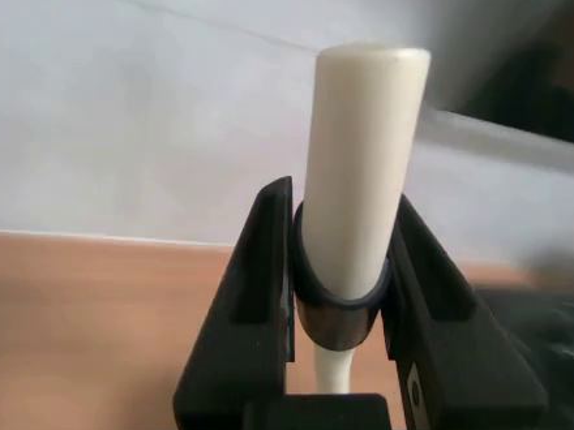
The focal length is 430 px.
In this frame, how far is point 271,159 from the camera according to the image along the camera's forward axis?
2.302 feet

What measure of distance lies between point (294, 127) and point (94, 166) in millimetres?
302

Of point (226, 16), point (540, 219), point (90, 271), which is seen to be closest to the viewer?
point (226, 16)

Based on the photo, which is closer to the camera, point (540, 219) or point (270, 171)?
point (270, 171)

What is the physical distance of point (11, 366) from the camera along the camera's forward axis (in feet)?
1.690

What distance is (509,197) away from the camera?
3.066ft

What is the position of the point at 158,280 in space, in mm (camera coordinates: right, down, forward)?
(-210, 108, 705)

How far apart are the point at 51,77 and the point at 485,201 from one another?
2.726 feet

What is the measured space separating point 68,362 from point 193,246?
29.5 cm

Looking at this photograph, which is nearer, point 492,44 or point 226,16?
point 226,16

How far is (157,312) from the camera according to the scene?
653 millimetres

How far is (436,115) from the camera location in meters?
0.731

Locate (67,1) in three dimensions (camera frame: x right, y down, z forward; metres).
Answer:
(-0.252, -0.244, 0.495)

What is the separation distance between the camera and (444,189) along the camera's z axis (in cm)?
85.8

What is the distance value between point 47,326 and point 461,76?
721mm

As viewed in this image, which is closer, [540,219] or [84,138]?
[84,138]

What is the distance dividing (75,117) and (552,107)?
2.251ft

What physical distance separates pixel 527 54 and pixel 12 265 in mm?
763

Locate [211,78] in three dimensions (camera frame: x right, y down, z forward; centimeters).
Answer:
(-10.3, -18.7, 59.3)

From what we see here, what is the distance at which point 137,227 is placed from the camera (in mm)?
717

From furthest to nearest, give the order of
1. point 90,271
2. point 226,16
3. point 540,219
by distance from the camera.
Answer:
point 540,219, point 90,271, point 226,16

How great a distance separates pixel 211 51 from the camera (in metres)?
0.571

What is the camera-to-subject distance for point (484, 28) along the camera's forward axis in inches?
25.92
